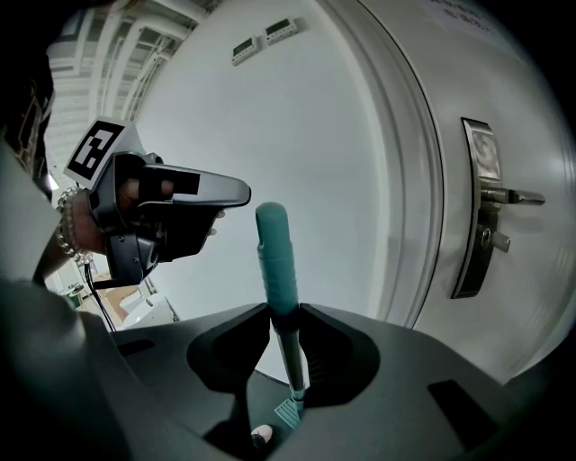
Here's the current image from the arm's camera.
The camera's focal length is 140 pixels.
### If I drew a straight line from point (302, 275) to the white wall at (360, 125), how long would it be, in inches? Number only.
12.0

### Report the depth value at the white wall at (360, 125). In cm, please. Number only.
17.1

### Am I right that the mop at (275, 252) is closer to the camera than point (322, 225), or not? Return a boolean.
true

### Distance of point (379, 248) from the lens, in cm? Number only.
20.6

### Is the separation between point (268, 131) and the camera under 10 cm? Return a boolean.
false

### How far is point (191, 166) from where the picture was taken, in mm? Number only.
363

